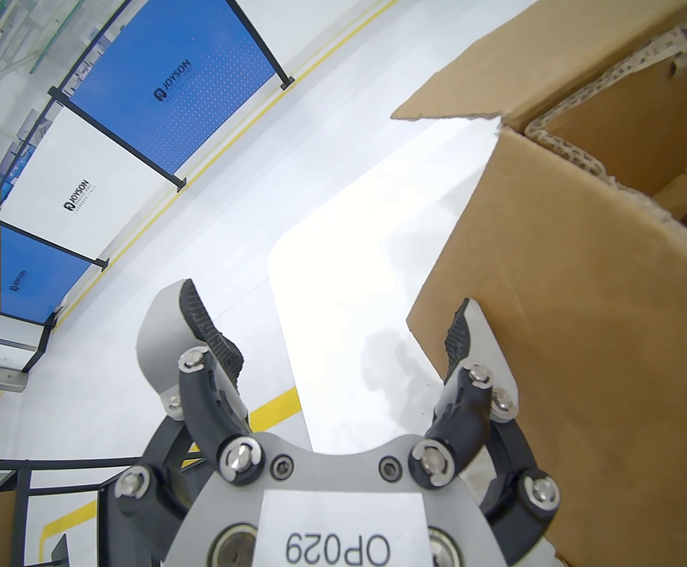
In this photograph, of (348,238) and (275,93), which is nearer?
(348,238)

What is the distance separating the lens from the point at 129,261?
2.496 m

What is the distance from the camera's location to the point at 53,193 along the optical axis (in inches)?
86.62

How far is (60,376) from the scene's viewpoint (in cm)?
238.3

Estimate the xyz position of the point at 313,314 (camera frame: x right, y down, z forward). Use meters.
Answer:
(-0.045, 0.055, 0.581)

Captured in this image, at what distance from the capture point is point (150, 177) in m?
2.421

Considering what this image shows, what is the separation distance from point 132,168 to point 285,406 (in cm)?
263.0

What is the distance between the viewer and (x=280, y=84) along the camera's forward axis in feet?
7.273

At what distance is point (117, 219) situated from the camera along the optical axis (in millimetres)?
2592

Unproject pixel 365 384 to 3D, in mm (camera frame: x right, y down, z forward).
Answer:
(58, 171, 465)

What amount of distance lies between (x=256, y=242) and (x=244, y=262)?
146mm

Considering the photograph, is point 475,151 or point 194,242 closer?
point 475,151

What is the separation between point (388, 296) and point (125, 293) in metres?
2.656

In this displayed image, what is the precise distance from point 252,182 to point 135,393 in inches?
66.12

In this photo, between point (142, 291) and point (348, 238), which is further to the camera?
point (142, 291)

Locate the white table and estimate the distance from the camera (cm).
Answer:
(344, 225), 63.8 cm

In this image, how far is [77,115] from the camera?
1.878 meters

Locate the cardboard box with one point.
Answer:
(563, 333)

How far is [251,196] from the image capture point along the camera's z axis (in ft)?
5.946
